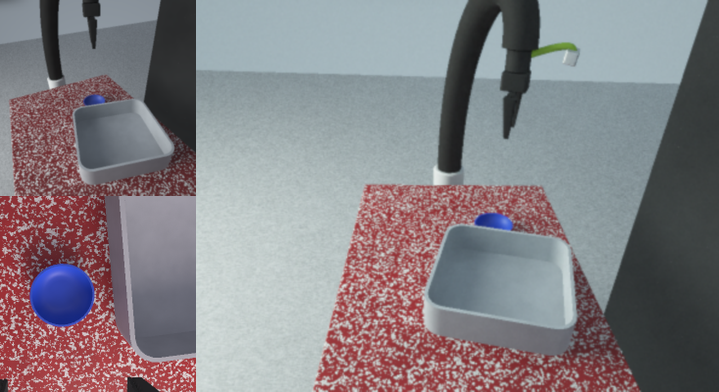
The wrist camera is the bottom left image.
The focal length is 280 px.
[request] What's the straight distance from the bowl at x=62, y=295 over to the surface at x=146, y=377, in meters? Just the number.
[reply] 0.192
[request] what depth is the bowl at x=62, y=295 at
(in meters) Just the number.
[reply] 0.407
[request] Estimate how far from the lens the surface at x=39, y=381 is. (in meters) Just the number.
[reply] 0.439
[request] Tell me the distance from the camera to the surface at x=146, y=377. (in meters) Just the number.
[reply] 0.477
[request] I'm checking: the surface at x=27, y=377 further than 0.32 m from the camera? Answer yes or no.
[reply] Yes
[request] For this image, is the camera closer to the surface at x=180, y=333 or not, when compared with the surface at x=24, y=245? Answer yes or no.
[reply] No
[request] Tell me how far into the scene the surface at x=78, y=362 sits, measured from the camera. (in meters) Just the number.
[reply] 0.445
